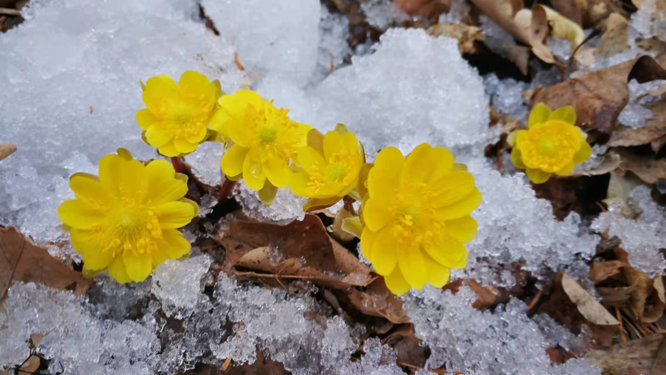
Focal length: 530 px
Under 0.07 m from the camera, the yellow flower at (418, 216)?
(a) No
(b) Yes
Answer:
a
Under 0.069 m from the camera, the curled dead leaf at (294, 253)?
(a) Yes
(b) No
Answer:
b
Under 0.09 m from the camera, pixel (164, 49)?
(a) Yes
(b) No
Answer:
b
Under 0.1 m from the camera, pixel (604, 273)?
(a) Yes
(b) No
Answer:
b
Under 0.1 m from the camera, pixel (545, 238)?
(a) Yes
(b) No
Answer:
b
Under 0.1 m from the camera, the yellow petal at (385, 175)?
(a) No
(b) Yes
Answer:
a
